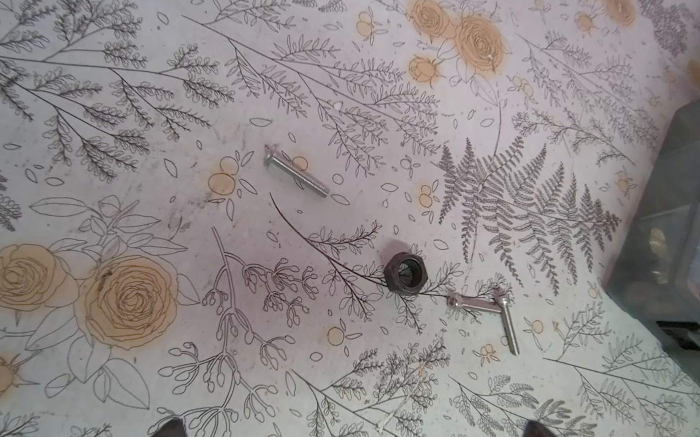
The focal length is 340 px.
[INFO] the spot at pixel (579, 218) depth from viewpoint (m): 0.243
[INFO] farther item, the spot at pixel (325, 173) vs the spot at pixel (199, 358): spot at pixel (325, 173)
[INFO] the spot at pixel (302, 40) camera range (m): 0.209
[INFO] the spot at pixel (325, 173) → the floral table located at (41, 85) length (m): 0.136
[INFO] depth at the black hex nut located at (404, 271) (m): 0.193
